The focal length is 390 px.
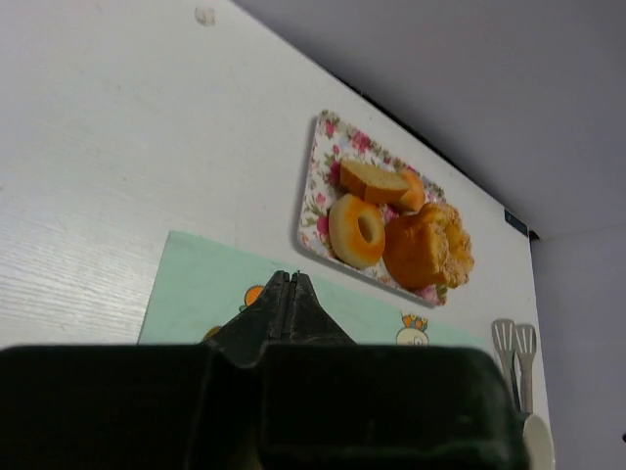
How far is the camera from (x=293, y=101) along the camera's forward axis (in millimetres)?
519

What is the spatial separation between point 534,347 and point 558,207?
0.301 metres

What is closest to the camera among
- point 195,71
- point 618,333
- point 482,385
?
point 482,385

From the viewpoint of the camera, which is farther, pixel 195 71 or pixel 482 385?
pixel 195 71

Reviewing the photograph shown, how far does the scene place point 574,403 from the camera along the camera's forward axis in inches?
30.28

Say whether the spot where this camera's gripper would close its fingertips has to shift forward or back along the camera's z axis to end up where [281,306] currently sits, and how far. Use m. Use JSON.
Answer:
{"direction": "back", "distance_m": 0.044}

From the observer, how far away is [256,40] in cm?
50.5

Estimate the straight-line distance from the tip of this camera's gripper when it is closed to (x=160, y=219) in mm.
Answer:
258

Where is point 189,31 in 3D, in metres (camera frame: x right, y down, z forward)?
(-0.135, -0.240, 0.442)

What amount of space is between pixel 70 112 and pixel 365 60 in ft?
1.363

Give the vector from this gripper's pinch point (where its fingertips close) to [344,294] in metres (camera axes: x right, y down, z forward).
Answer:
(0.055, 0.053, 0.337)

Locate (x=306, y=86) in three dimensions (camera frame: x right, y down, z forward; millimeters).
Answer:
(2, -215, 542)

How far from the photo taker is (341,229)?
473mm

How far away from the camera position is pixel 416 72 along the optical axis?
0.592m

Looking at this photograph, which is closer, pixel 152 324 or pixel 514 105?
pixel 152 324

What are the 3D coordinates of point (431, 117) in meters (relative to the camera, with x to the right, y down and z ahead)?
(0.227, -0.218, 0.686)

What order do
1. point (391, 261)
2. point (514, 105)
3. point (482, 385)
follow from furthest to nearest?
point (514, 105) > point (391, 261) > point (482, 385)

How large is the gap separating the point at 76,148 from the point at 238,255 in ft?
0.584

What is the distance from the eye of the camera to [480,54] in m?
0.542

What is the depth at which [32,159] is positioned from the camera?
1.030 ft

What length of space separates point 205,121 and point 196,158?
0.159ft

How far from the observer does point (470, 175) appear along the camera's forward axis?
2.622 ft

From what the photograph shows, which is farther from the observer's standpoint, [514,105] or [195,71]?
[514,105]

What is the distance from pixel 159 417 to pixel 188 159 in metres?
0.399

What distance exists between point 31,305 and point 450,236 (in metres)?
0.488

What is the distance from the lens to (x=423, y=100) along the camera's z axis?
0.652 metres

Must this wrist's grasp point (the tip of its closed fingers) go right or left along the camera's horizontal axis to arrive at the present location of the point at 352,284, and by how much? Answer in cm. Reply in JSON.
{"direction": "right", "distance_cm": 6.7}
